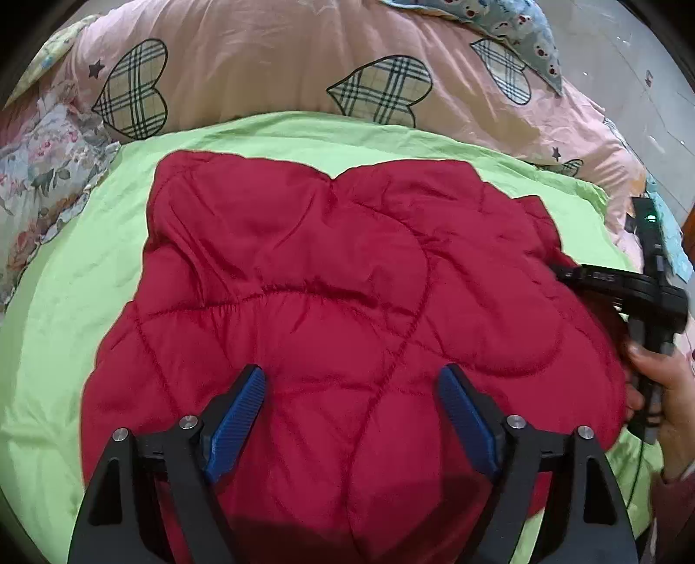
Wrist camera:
<question>What depth does the camera see the spot at (x=528, y=94) at? No need to be exact.</question>
<answer>about 470 millimetres</answer>
<question>camera to the puffy red quilted jacket near (x=348, y=295) distance pls
No need to be exact. If it isn't there, say "not visible".</question>
<answer>about 146 millimetres</answer>
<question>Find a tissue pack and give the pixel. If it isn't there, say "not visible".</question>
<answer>not visible</answer>
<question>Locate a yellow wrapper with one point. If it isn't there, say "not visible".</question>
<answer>not visible</answer>
<question>Could you work out the distance between the spot at (x=472, y=76) and the spot at (x=398, y=359)? No need to be exact.</question>
<answer>about 684 millimetres</answer>
